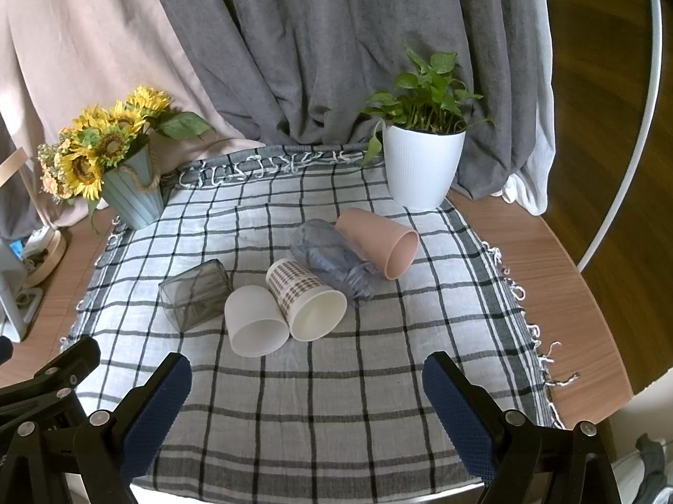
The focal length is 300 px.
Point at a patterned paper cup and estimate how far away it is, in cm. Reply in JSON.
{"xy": [314, 309], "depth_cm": 32.3}
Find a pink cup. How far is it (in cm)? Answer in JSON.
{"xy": [389, 243], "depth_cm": 35.4}
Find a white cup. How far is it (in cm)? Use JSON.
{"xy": [257, 328], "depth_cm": 31.0}
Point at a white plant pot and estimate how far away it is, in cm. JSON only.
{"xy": [422, 161], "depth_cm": 40.9}
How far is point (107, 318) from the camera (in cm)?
40.4
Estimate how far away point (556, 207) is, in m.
0.409
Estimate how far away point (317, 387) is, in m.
0.312
